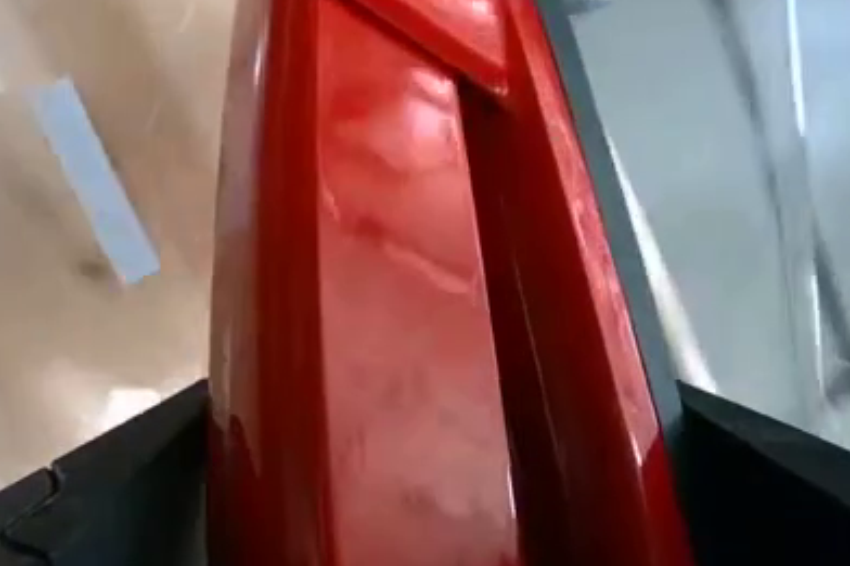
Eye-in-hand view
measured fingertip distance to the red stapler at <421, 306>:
1.8 inches
